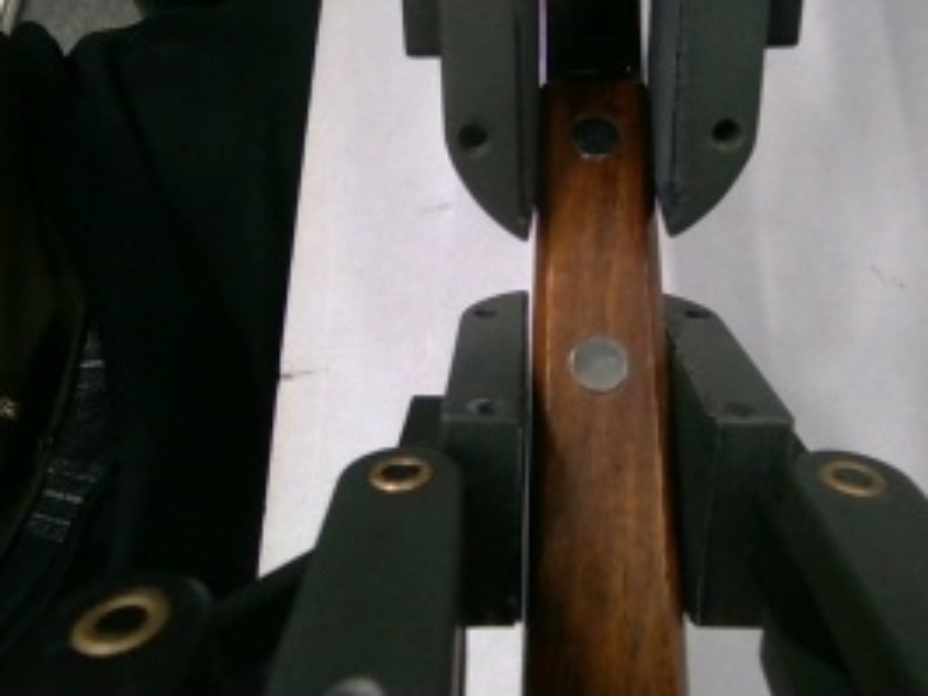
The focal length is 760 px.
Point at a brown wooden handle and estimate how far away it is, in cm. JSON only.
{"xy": [604, 669], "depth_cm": 6.1}
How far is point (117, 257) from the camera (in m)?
0.228
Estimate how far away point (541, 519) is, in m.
0.067
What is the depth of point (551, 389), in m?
0.071
